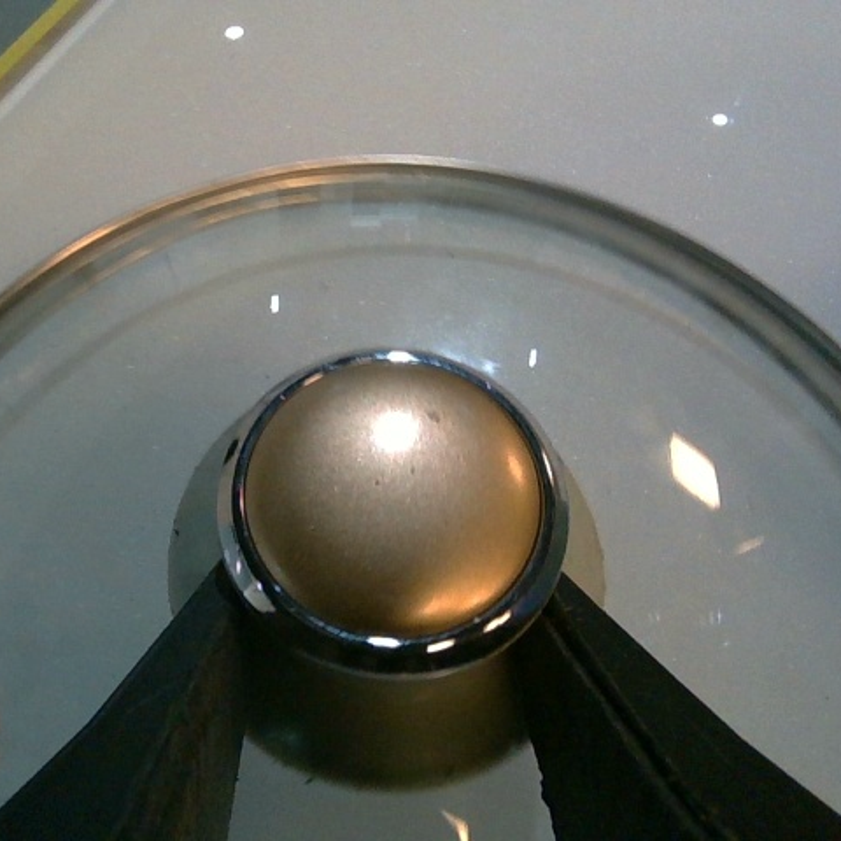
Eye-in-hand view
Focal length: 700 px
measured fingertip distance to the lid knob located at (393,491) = 2 centimetres
